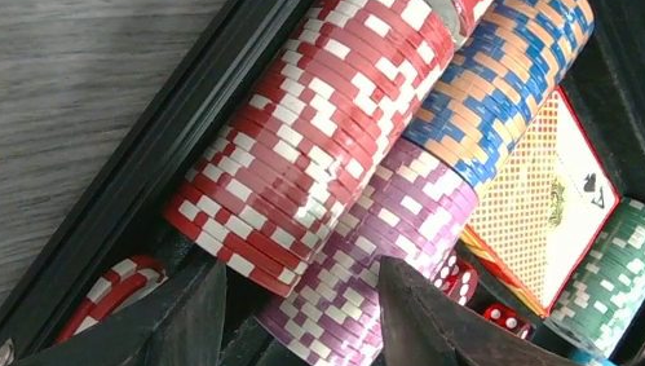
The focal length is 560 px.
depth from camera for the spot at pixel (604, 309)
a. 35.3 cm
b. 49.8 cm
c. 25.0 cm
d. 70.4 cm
c. 25.0 cm
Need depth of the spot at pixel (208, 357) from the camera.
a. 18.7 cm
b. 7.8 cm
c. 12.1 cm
c. 12.1 cm
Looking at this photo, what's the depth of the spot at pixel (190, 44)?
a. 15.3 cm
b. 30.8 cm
a. 15.3 cm
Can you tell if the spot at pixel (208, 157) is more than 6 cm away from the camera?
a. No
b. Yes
b. Yes
